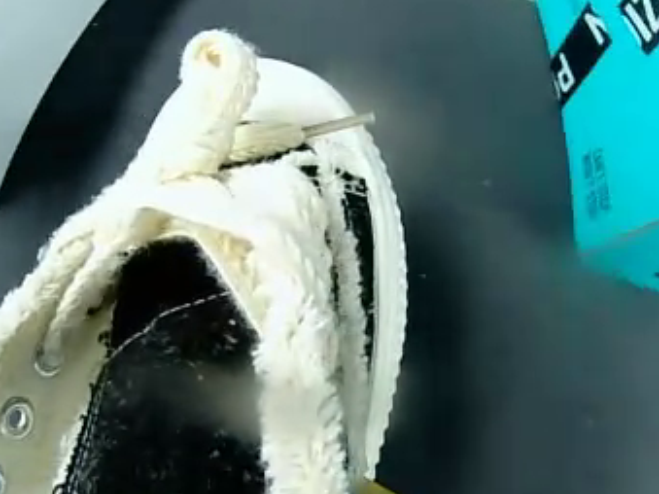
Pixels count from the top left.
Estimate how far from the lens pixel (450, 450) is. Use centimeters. 18.9 cm
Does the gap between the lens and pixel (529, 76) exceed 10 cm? yes
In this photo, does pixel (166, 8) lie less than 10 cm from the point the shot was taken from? no
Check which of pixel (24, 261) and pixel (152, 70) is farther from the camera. pixel (152, 70)
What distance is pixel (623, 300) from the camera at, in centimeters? 22.5 cm
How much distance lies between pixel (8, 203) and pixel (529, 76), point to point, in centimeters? 38.8 cm
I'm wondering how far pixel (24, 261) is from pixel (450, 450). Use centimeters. 27.5 cm
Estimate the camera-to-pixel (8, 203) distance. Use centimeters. 21.8 cm
